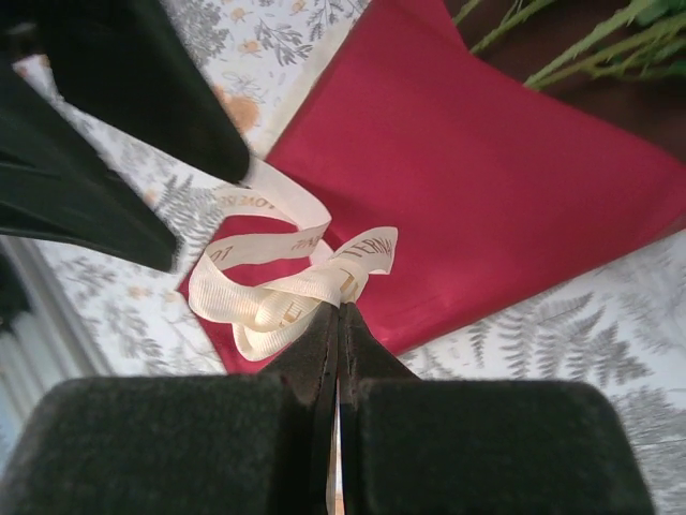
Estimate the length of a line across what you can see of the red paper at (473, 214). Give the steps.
Real size ≈ 24.0 cm
Edges: (306, 101), (568, 278)
Size in pixels = sqrt((568 - 306)^2 + (278 - 101)^2) = 316 px
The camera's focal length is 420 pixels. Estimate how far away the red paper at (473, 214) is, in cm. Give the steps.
Depth = focal length * real size / size in pixels = 420 * 24.0 / 316 = 31.9 cm
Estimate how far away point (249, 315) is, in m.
0.145
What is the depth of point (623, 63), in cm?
31.4
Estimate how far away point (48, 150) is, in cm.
9.1
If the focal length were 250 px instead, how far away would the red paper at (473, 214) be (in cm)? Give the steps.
Depth = focal length * real size / size in pixels = 250 * 24.0 / 316 = 19.0 cm
